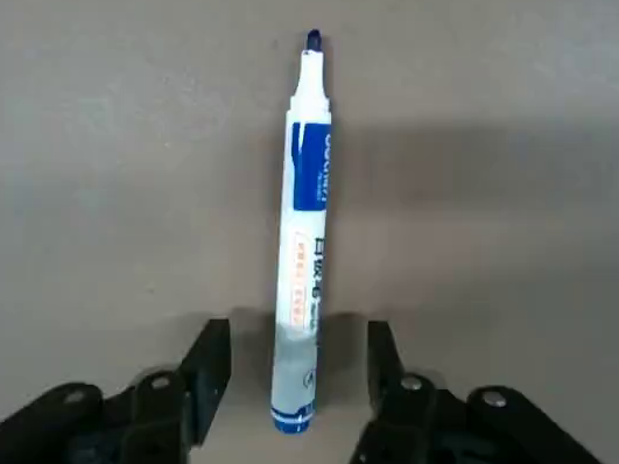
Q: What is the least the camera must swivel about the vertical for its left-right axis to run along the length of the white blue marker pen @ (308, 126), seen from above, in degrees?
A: 87 deg
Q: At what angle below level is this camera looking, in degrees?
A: 79 deg
